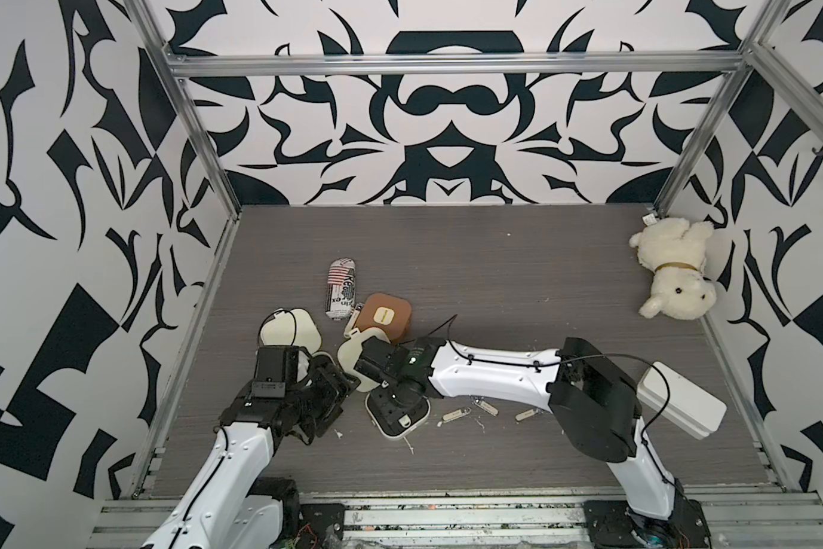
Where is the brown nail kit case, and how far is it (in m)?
(392, 313), 0.998 m
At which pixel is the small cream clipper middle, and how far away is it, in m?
(485, 406), 0.880 m
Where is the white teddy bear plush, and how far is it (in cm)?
(673, 250), 103.0 cm
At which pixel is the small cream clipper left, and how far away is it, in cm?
(452, 415), 87.7 cm
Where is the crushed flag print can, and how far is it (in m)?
(341, 289), 1.017 m
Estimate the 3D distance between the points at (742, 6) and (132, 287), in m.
1.297
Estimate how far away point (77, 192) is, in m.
0.724
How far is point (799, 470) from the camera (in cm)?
82.8
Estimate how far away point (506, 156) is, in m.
1.151
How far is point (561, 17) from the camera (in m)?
0.895
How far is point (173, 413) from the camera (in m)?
0.900
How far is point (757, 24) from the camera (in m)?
0.885
